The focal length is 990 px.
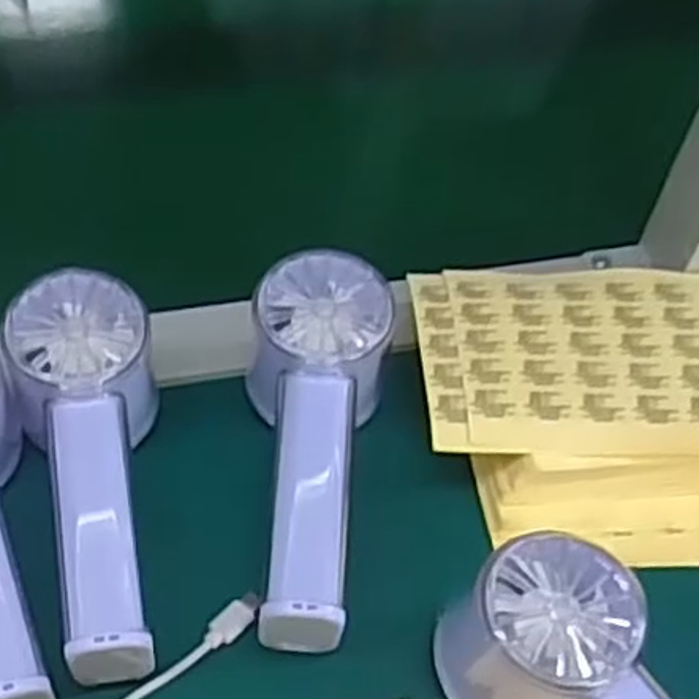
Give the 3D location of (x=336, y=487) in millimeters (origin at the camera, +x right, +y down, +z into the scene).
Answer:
(-5, 51, 359)

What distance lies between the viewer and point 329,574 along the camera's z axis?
0.340m

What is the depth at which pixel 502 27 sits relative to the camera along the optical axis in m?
1.109

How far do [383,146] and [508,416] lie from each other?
0.610m

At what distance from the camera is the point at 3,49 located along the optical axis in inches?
30.89

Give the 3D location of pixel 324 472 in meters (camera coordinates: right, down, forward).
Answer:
(-0.010, 0.046, 0.361)

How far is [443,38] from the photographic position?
109.4 cm

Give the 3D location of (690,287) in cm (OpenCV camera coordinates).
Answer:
(14.9, -2.4, 46.4)

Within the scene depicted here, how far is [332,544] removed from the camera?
347mm

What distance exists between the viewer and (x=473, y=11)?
1099 mm

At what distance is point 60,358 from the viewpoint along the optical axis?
37.0 centimetres

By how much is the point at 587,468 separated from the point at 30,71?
1.940ft

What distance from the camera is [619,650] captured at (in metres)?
0.314

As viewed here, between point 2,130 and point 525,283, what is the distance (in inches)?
20.46

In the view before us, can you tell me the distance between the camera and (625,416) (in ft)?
1.332

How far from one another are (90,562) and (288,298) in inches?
5.18
